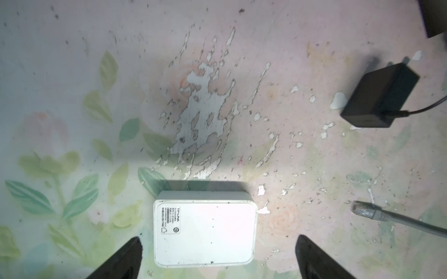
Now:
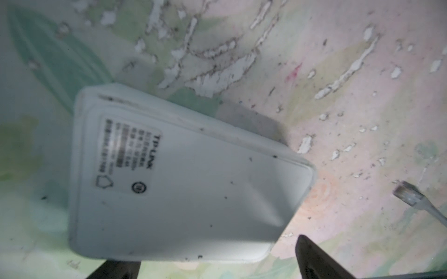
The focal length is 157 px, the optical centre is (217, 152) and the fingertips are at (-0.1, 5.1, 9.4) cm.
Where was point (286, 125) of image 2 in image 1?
[245, 182]
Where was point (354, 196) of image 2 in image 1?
[316, 216]
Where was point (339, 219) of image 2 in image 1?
[314, 236]
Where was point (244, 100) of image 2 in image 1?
[220, 176]
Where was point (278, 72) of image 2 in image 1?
[232, 162]
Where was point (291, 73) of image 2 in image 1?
[239, 160]
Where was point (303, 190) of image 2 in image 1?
[255, 215]
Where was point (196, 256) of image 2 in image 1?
[209, 262]
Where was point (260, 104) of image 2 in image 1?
[228, 176]
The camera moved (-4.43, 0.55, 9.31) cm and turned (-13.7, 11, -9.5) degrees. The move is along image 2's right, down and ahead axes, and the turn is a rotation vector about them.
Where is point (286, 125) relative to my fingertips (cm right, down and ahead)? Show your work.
Match in image 1: (245, 182)
Lens distortion: small
With the camera's turn undone = (245, 182) rotated by (13.7, -11, 9.5) degrees = (212, 146)
Disparity in x = 212 − 286 = -74 px
Pixels from centre = 212 − 217 = -5 px
Depth = (focal length × move right − pixels from centre × move ahead) / disparity = (157 × (-4.43) − (-5) × 9.31) / (-74) = (-695.51 − (-46.55)) / (-74) = -648.96 / (-74) = 8.8 cm
Right of the camera = (x − centre x) × depth / focal length = (286 − 217) × 8.8 / 157 = 3.9 cm
Down from the camera = (y − centre y) × depth / focal length = (125 − 152) × 8.8 / 157 = -1.5 cm
Offset = (right, down, depth) − fingertips = (3.9, -1.5, 8.8) − (-0.1, 5.1, 9.4) = (4.0, -6.6, -0.6) cm
Between the fingers? no
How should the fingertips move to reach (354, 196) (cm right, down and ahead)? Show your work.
Match in image 1: (316, 216)
Lens distortion: small
With the camera's turn undone = (316, 216) rotated by (13.7, -11, 9.5) degrees = (266, 183)
Disparity in x = 266 − 354 = -88 px
Pixels from centre = 266 − 217 = 49 px
Depth = (focal length × move right − pixels from centre × move ahead) / disparity = (157 × (-4.43) − 49 × 9.31) / (-88) = (-695.51 − 456.19) / (-88) = -1151.7 / (-88) = 13.1 cm
Right of the camera ≈ 11.5 cm
Down from the camera ≈ 3.4 cm
Offset = (right, down, depth) − fingertips = (11.5, 3.4, 13.1) − (-0.1, 5.1, 9.4) = (11.6, -1.7, 3.7) cm
Between the fingers? no
